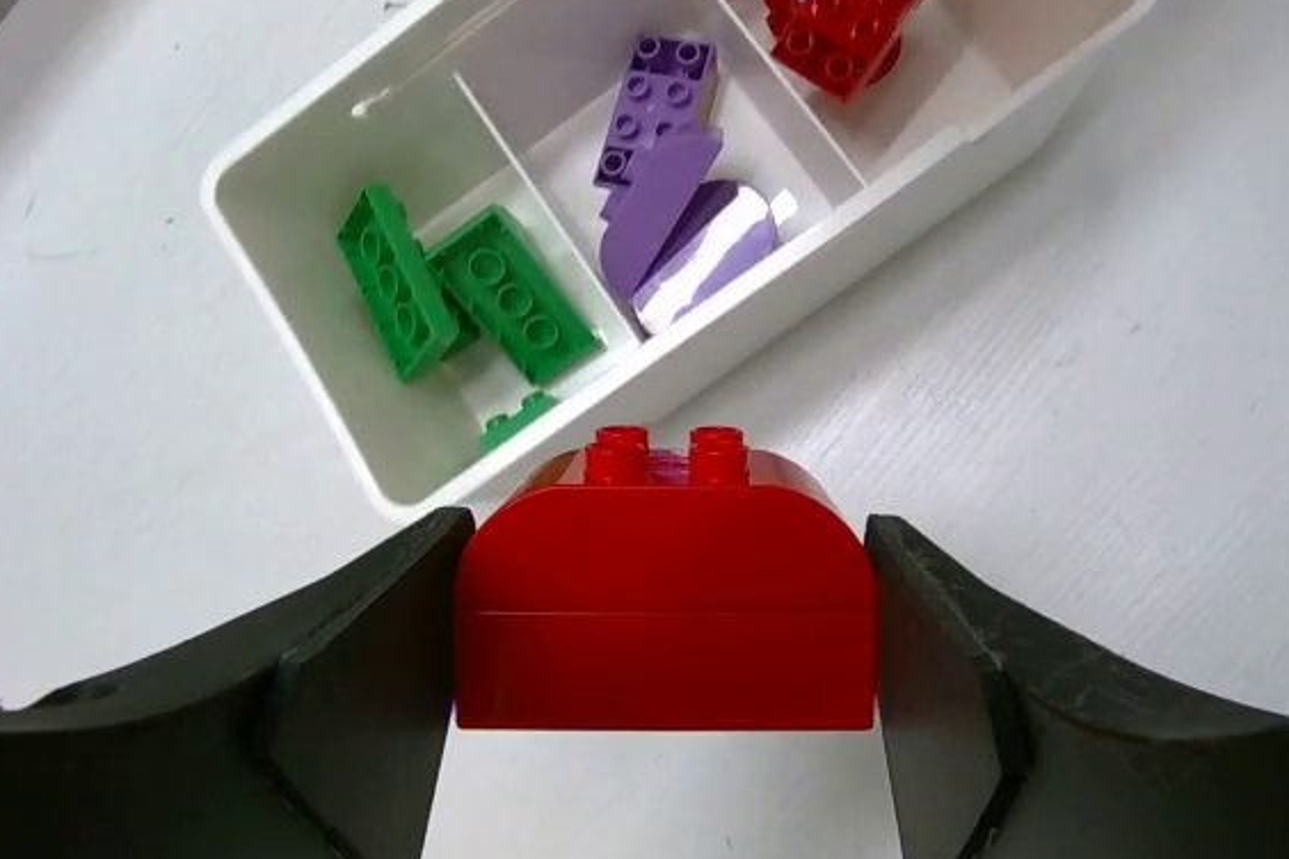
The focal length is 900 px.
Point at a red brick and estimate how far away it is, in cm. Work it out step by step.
Pixel: (666, 606)
Edge pixels: (458, 579), (871, 579)
Size in the image = 871 - 458 = 413 px
True size ≈ 6.1 cm
Depth = focal length · true size / size in the image = 900 · 6.1 / 413 = 13.3 cm
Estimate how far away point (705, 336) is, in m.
0.268
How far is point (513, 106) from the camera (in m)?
0.341
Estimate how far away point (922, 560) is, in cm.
11.9
